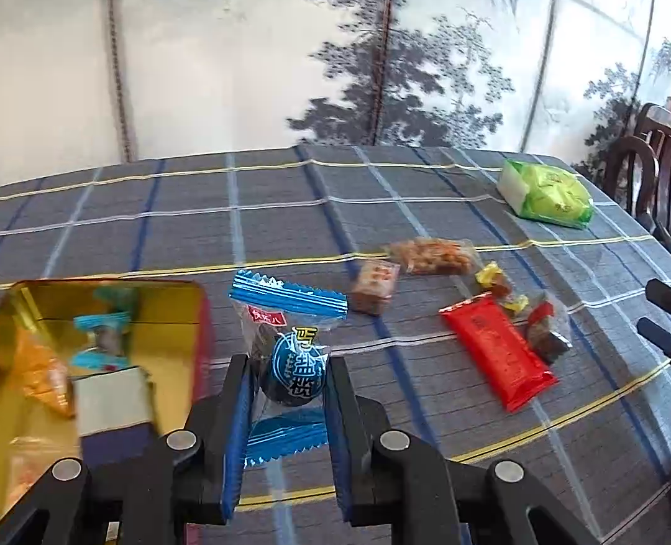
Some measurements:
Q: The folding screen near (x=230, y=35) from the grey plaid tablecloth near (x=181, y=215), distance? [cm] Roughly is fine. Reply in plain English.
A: They're about 38 centimeters apart.
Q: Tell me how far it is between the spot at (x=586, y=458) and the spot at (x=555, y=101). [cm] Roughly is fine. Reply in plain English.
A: The distance is about 100 centimeters.
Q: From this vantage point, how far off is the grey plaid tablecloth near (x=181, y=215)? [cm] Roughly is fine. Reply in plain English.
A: Maybe 41 centimeters.
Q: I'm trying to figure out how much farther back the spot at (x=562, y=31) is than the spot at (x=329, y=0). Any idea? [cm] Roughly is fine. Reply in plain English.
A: 18 centimeters behind.
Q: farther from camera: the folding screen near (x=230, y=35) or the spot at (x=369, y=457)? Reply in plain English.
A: the folding screen near (x=230, y=35)
